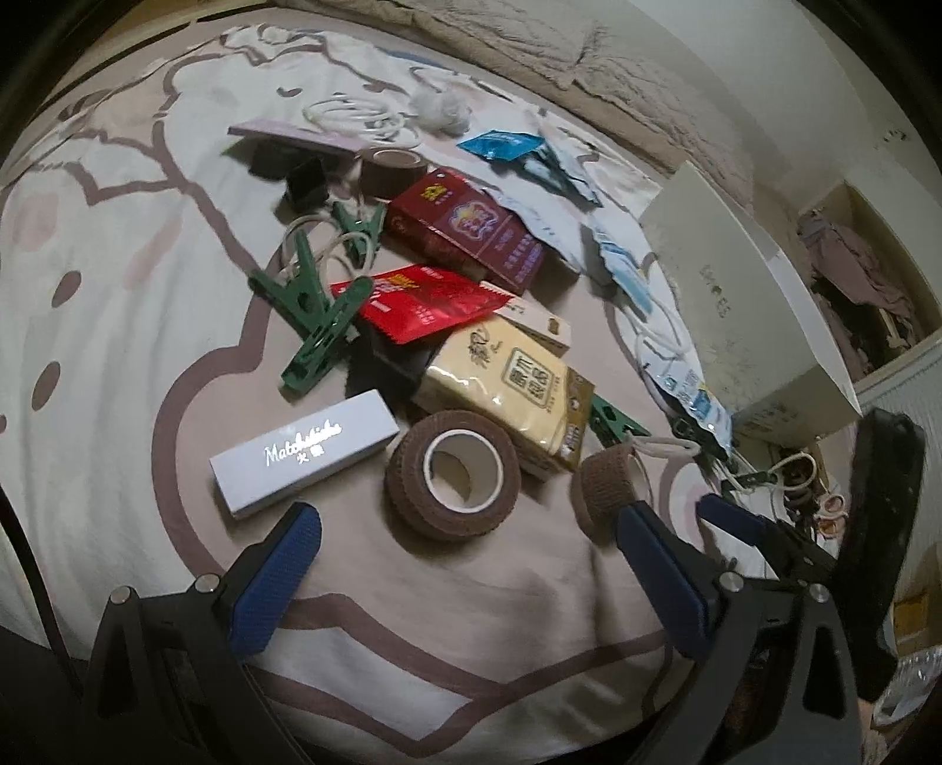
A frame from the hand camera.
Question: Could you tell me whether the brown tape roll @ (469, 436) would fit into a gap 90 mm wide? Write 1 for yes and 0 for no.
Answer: 1

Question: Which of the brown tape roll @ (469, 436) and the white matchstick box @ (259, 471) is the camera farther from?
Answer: Probably the brown tape roll.

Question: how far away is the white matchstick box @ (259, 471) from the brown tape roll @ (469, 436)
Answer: Approximately 73 mm.

